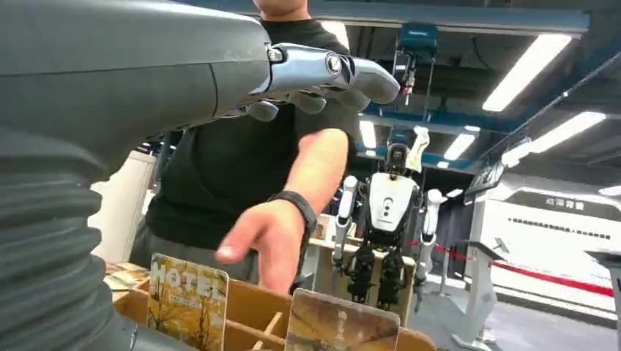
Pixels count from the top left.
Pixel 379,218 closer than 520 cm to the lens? Yep.
